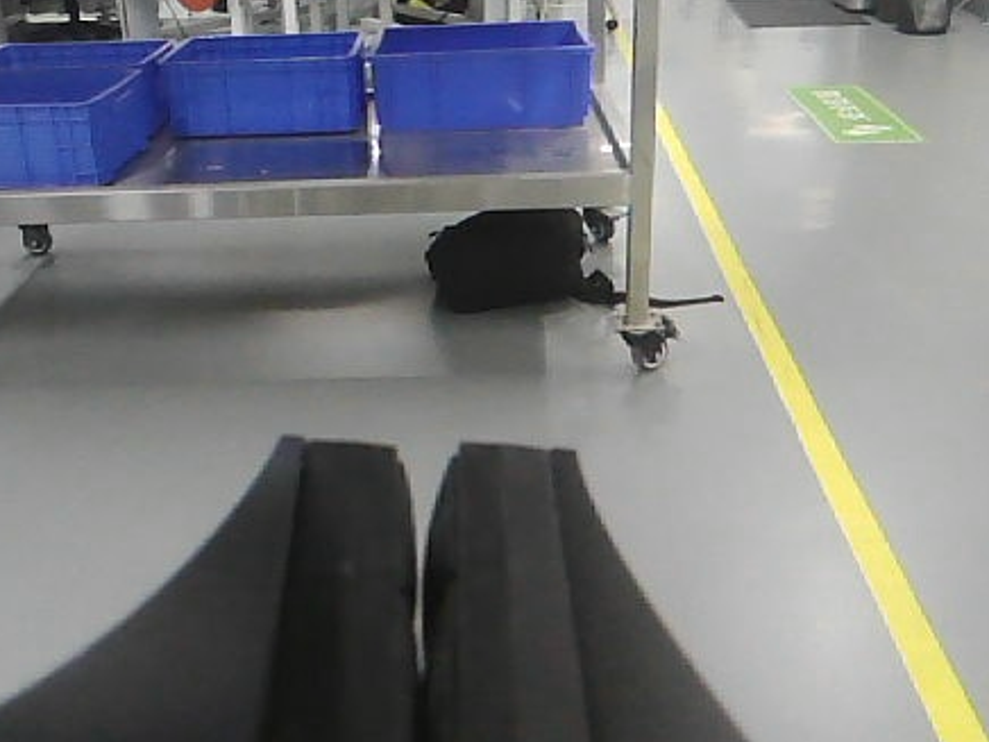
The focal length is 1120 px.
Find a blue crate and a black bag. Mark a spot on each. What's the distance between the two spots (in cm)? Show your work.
Blue crate: pixel (500, 73), depth ~ 200.7 cm
Black bag: pixel (504, 257), depth ~ 224.8 cm
Offset in the image plane ~ 32.8 cm
Depth offset = 224.8 - 200.7 = 24.1 cm
Distance = sqrt(offset in the image plane**2 + depth offset**2) = sqrt(32.8**2 + 24.1**2) = 40.7 cm
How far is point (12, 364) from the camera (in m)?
2.213
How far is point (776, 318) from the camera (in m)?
2.277
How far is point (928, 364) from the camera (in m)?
2.127
